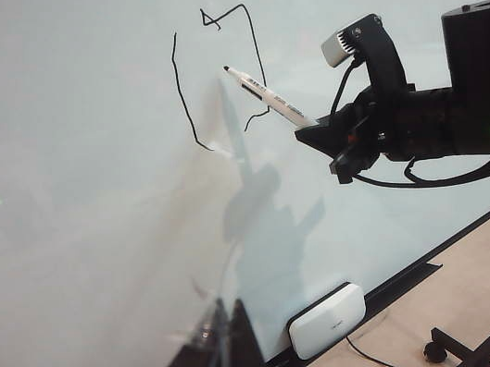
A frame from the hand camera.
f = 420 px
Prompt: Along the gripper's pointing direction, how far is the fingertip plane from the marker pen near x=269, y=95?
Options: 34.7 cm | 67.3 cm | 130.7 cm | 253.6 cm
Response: 34.7 cm

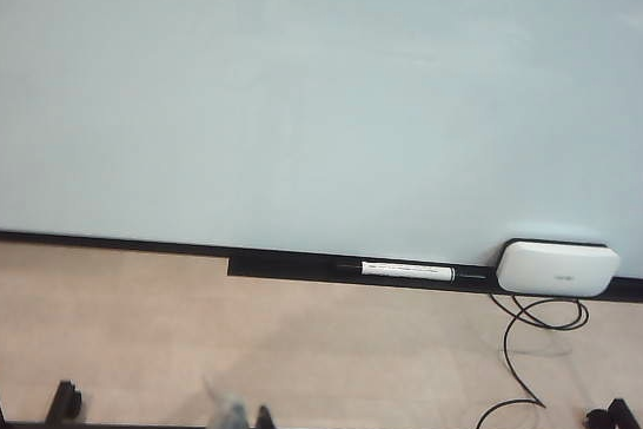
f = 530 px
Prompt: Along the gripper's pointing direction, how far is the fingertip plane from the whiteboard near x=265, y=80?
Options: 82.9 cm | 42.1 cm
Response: 42.1 cm

